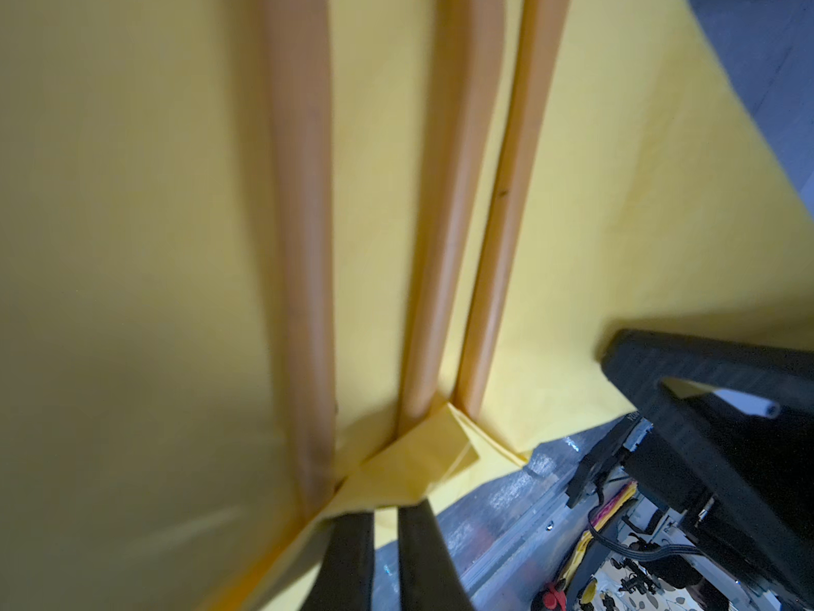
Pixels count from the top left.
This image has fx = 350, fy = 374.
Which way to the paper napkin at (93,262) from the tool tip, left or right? left
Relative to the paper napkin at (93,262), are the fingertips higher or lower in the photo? lower
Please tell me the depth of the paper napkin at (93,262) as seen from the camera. 4.0 centimeters
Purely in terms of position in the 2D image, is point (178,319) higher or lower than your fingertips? higher
